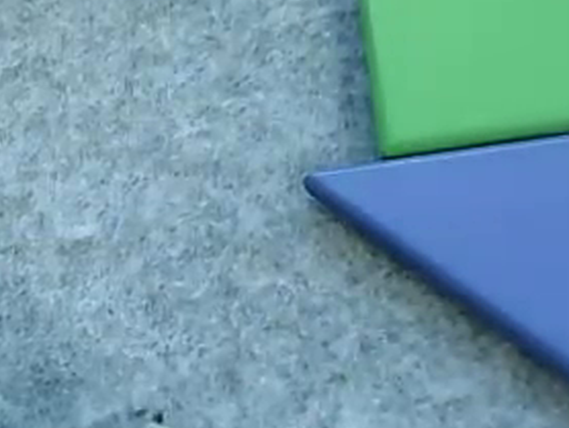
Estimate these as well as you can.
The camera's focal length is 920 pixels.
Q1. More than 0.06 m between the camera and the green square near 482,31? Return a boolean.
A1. True

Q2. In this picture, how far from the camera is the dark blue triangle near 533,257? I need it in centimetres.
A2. Approximately 13.7 cm.

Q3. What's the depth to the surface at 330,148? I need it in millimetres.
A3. Approximately 157 mm.

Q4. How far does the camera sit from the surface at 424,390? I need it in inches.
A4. Approximately 5.6 in.

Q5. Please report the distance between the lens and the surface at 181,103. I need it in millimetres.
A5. Approximately 163 mm.

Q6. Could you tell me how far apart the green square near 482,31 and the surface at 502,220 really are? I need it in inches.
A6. Approximately 1.2 in.

